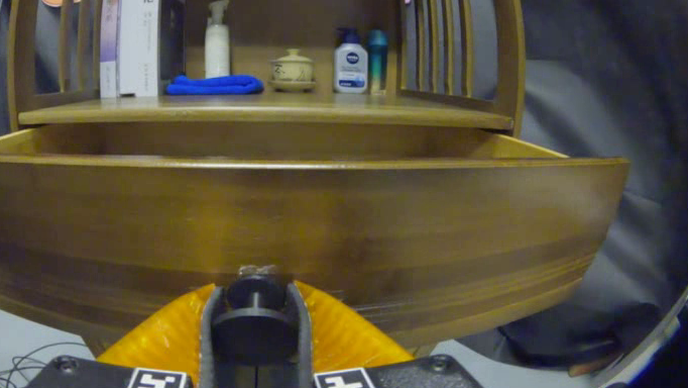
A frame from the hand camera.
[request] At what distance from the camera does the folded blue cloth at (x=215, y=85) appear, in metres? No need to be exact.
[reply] 0.43 metres.
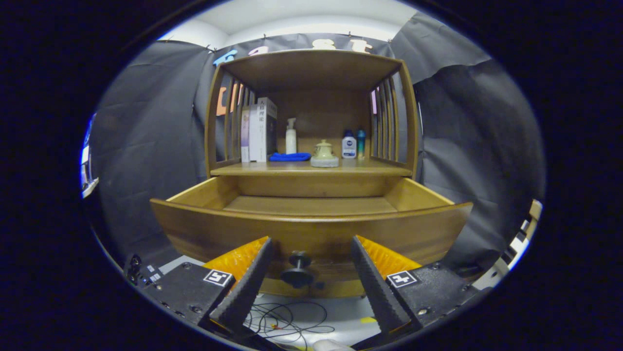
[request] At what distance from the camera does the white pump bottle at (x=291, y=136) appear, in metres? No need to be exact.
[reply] 0.63 metres.
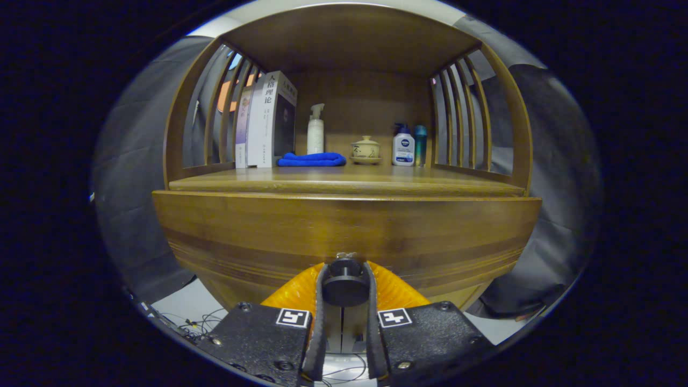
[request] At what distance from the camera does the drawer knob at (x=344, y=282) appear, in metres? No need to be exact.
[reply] 0.11 metres.
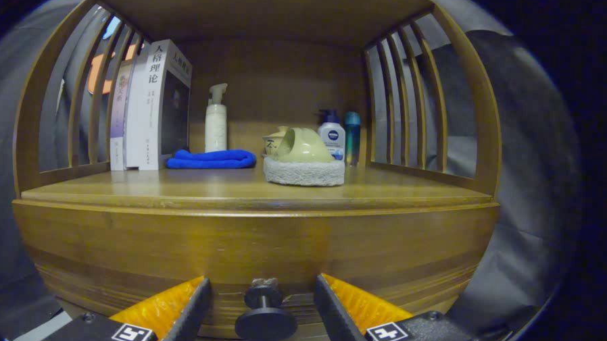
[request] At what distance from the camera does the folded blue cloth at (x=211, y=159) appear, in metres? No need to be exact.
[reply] 0.32 metres.
